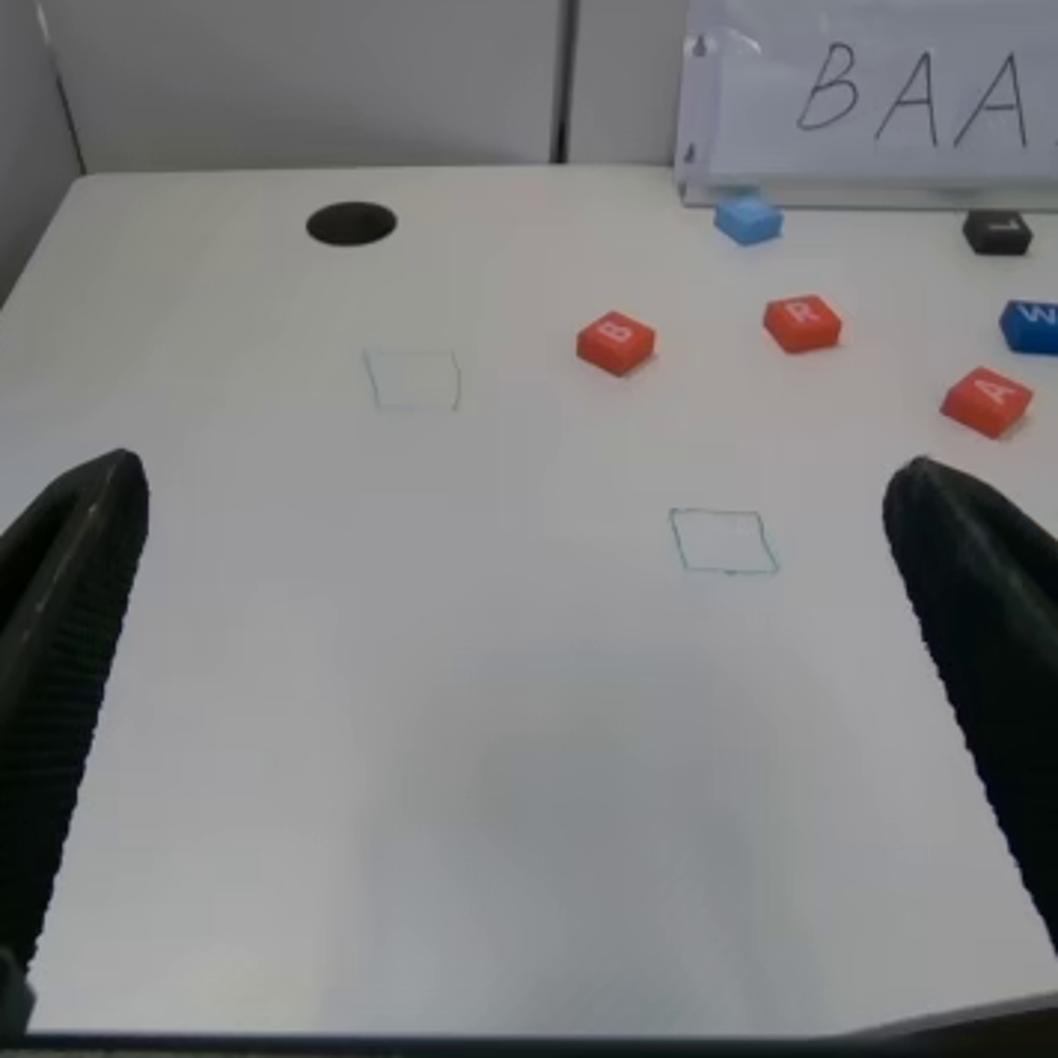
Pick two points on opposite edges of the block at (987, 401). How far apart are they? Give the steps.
Actual size ≈ 3.4 cm
Opposite edges: (955, 385), (1021, 418)
Size in pixels = √((1021 - 955)² + (418 - 385)²) = 74 px
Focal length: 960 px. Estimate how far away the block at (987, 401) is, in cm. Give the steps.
Depth = focal length × actual size / size in pixels = 960 × 3.4 / 74 = 44.1 cm
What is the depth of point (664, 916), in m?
0.306
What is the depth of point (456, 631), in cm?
39.0
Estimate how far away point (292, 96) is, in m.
0.677
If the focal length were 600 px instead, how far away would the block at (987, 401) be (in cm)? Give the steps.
Depth = focal length × actual size / size in pixels = 600 × 3.4 / 74 = 27.6 cm
